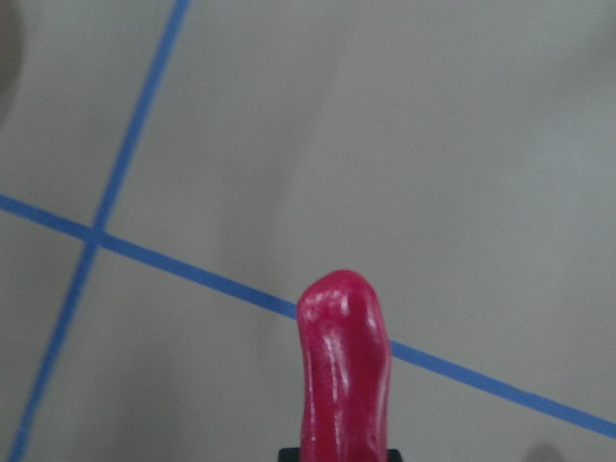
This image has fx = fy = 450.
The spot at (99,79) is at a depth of thirteen inches.
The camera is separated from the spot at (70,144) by twelve inches.
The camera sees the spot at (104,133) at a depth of twelve inches.
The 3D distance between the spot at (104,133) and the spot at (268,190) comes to five inches.
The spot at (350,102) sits twelve inches from the camera.
